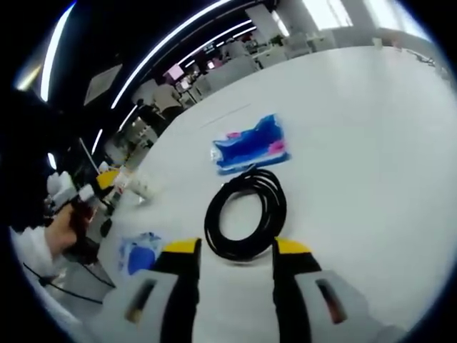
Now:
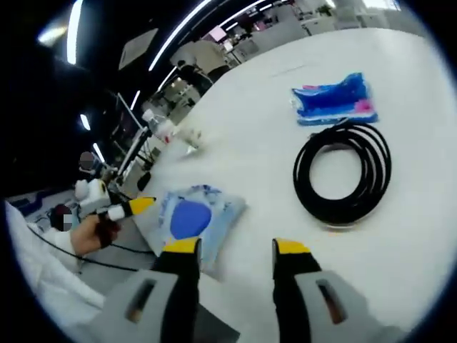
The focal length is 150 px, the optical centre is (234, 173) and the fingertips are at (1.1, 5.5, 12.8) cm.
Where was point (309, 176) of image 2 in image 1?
[219, 222]
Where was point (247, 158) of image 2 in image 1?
[179, 208]
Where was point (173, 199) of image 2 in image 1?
[128, 245]
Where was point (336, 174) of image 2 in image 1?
[243, 217]
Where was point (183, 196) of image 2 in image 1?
[136, 243]
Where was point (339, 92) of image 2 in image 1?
[254, 137]
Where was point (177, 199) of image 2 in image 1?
[131, 245]
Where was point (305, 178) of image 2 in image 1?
[215, 223]
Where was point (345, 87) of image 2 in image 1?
[258, 132]
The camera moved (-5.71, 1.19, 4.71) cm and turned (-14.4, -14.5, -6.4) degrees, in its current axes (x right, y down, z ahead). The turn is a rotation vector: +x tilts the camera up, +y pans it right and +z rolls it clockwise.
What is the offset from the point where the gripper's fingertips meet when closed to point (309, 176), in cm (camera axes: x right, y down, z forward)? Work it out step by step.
Same point in image 1: (219, 222)
Lens distortion: too large to triangulate
Depth ≈ 14.8 cm
Right of the camera ≈ 8.1 cm
Down from the camera ≈ 0.3 cm
Offset = (right, down, depth) - fingertips = (8.1, 0.3, 14.8) - (1.1, 5.5, 12.8) = (7.0, -5.2, 2.0) cm
Between the fingers? no
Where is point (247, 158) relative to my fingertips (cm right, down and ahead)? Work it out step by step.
Same point in image 1: (179, 208)
Lens distortion: too large to triangulate
Depth ≈ 24.4 cm
Right of the camera = (x - centre x) × depth / focal length = (247 - 234) × 24.4 / 150 = 2.1 cm
Down from the camera = (y - centre y) × depth / focal length = (158 - 173) × 24.4 / 150 = -2.4 cm
Offset = (right, down, depth) - fingertips = (2.1, -2.4, 24.4) - (1.1, 5.5, 12.8) = (1.0, -7.9, 11.6) cm
Between the fingers? no
